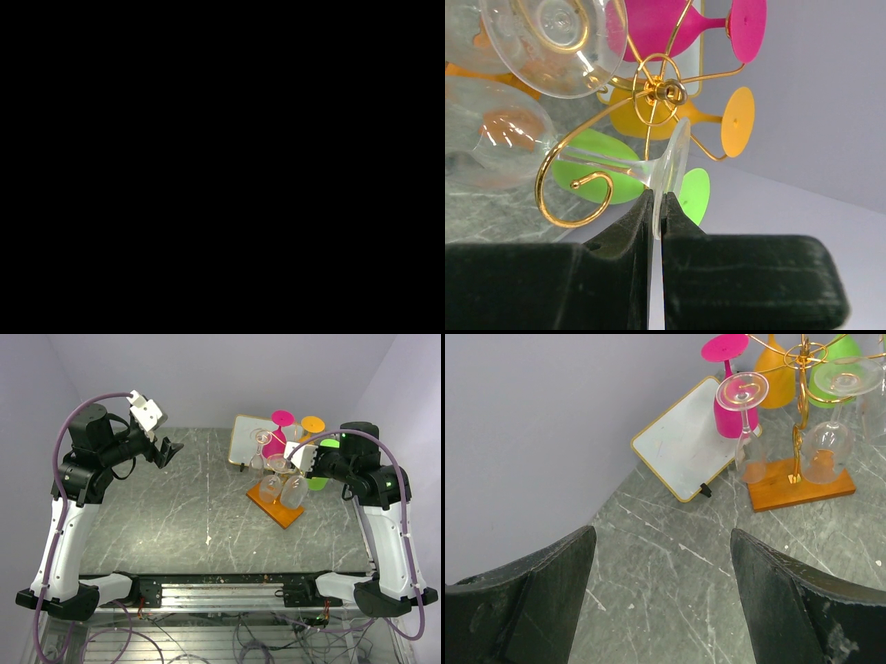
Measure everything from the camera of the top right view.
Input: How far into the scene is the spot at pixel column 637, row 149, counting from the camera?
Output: about 25.9 inches
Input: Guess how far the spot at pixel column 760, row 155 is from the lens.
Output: about 26.5 inches
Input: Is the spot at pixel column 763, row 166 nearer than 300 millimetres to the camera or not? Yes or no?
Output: no
